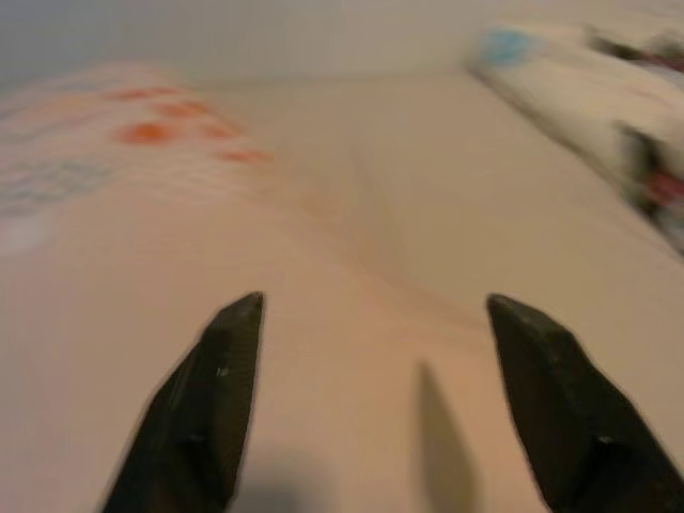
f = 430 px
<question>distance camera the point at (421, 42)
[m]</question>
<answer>It's about 0.913 meters away.</answer>
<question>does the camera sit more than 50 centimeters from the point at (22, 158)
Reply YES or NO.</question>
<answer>NO.</answer>
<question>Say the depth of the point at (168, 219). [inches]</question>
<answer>Estimated at 8.1 inches.</answer>
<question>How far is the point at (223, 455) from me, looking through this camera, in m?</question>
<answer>Depth: 0.073 meters.</answer>
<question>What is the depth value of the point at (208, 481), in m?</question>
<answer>About 0.071 meters from the camera.</answer>
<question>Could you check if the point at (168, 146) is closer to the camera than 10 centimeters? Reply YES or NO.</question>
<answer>NO.</answer>
